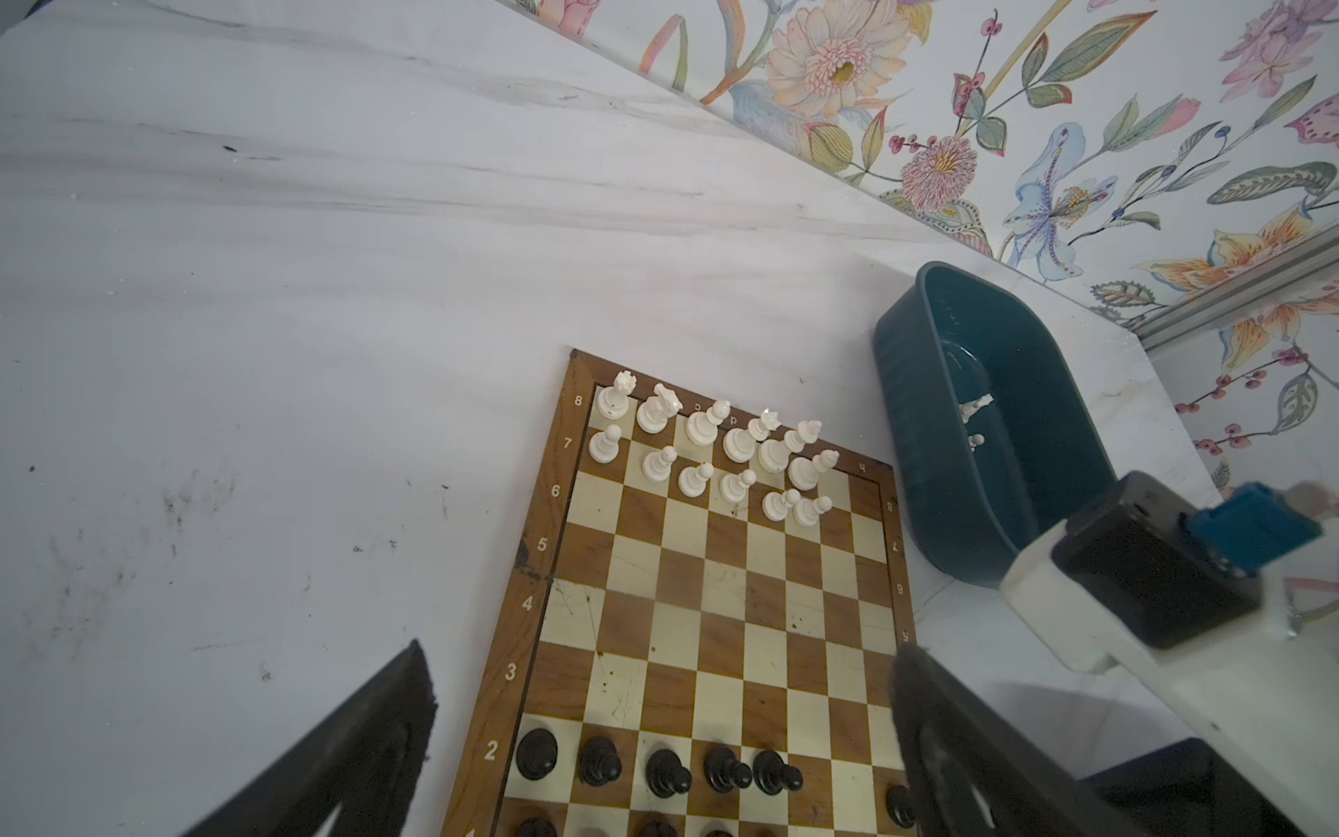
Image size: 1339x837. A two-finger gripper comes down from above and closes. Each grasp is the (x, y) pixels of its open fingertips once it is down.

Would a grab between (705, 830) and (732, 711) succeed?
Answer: Yes

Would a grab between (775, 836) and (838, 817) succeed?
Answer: No

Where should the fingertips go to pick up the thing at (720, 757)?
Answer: [[719, 822], [730, 724]]

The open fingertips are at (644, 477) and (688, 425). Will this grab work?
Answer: No

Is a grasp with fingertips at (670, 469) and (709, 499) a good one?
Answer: Yes

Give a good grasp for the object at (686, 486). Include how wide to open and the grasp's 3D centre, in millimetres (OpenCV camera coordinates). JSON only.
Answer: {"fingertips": [[683, 502], [705, 459]], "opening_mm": 29, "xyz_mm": [17, 38, 263]}

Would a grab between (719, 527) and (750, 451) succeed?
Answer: No

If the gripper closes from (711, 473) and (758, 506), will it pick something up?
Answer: Yes

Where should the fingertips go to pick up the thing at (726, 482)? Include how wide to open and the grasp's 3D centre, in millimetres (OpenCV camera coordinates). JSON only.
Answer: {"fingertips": [[718, 473], [750, 503]], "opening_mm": 25, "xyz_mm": [41, 44, 271]}

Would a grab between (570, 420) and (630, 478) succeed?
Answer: Yes

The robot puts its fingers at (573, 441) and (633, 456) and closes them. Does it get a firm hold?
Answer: Yes

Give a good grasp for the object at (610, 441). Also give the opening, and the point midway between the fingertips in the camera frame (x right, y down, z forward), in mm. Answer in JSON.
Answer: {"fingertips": [[567, 446], [639, 450]], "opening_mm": 39, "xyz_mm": [-31, 21, 250]}

